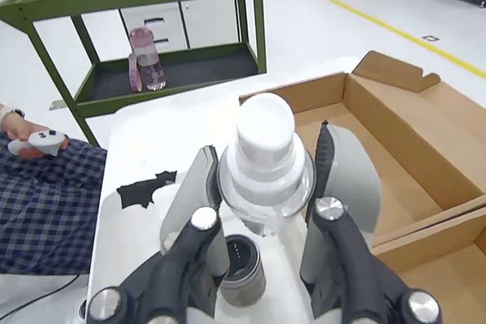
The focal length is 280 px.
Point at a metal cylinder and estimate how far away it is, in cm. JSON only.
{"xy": [243, 285], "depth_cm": 25.8}
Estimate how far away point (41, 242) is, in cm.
54.1
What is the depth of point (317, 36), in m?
2.384
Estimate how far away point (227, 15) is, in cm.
195.2
